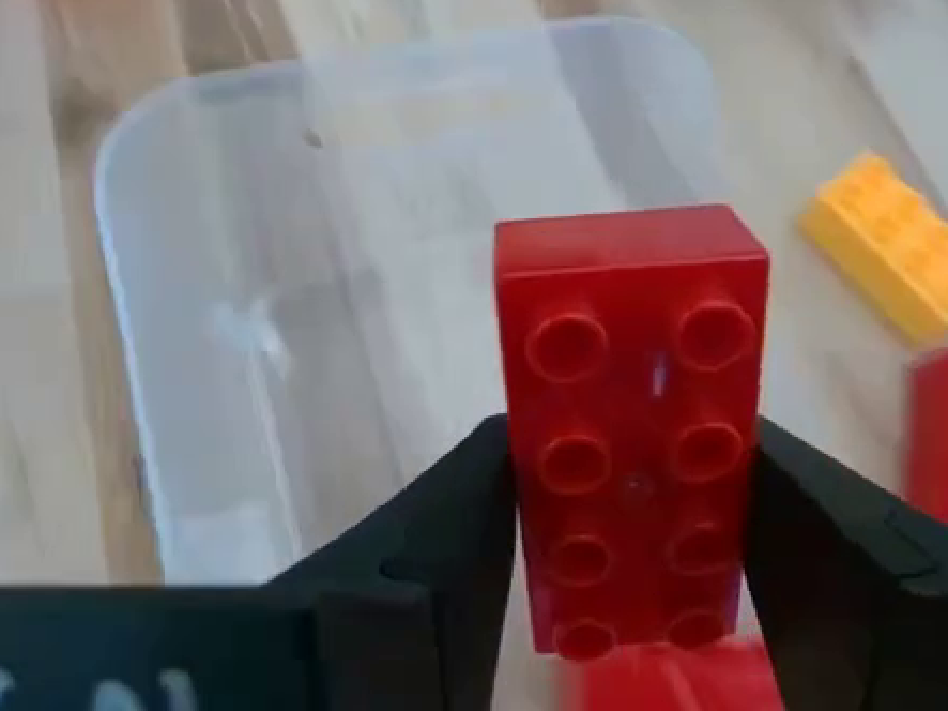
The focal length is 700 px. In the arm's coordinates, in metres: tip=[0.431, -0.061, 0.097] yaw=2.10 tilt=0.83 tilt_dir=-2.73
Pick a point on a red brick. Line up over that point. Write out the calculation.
Red brick: pixel (632, 422)
Where the gripper would land: (617, 448)
Offset right in the image ≈ -0.003 m
Offset up in the image ≈ -0.004 m
Image right, in the arm's axes = (cos(yaw), sin(yaw)) = (cos(2.10), sin(2.10)) = (-0.505, 0.863)
Image up, in the arm's axes = (-sin(yaw), cos(yaw)) = (-0.863, -0.505)
Move = offset right × image right + offset up × image up = -0.003 × (-0.505, 0.863) + (-0.004) × (-0.863, -0.505) = (0.005, -0.001) m
New position = tip + move = (0.431, -0.061) + (0.005, -0.001) = (0.436, -0.062) m
Distance to move = √(0.005² + (-0.001)²) = 0.005 m
Lined up already (within 0.02 m)? 0.005 < 0.02, so yes
